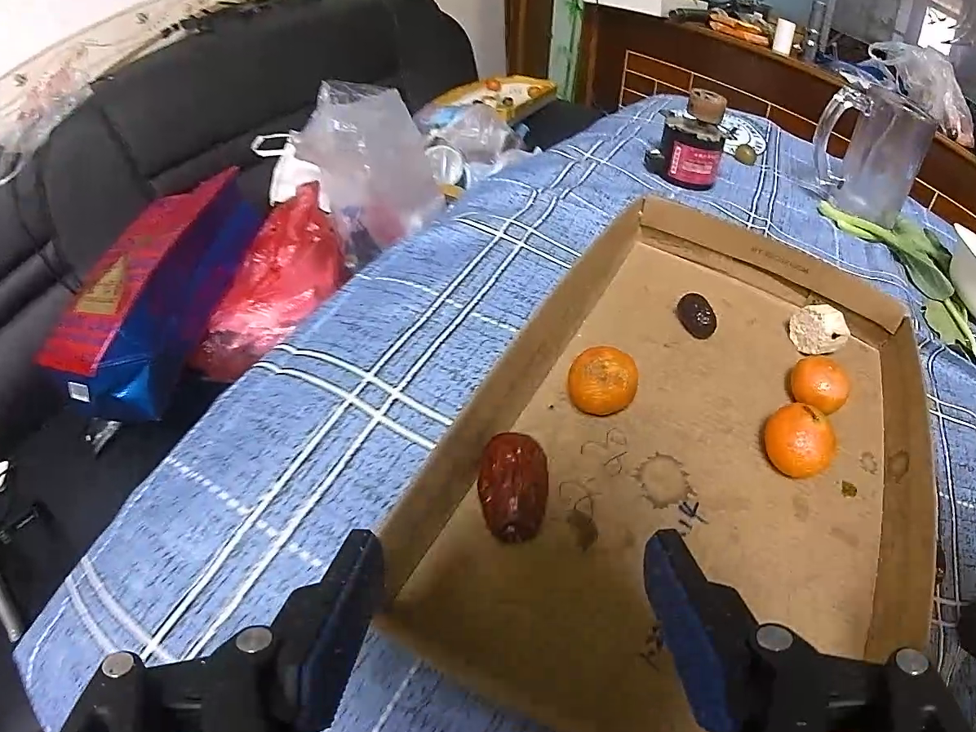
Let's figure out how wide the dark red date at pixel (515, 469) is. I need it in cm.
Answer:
It measures about 2.7 cm.
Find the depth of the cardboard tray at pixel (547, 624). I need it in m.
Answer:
0.172 m.
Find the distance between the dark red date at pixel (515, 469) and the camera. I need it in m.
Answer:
The depth is 0.189 m.
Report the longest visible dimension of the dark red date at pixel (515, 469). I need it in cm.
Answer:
Around 4.3 cm long.
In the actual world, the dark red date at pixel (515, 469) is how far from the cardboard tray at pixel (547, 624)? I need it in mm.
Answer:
Roughly 60 mm.
